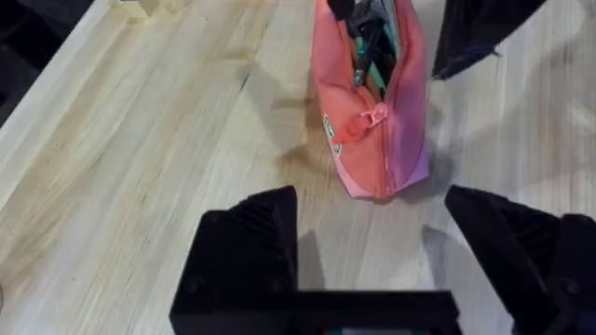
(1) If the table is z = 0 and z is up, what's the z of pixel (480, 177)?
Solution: It's 0 mm up.
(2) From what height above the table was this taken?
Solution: It's 309 mm up.
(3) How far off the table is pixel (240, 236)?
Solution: Its height is 198 mm.
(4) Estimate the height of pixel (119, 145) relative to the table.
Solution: It's 0 mm up.
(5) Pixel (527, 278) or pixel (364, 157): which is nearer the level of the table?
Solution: Pixel (364, 157) is lower.
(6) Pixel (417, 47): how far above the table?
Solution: It's 84 mm up.
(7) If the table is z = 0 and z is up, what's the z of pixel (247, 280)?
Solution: It's 209 mm up.
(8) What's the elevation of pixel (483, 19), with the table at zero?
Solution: It's 206 mm up.
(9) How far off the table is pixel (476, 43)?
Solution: It's 198 mm up.
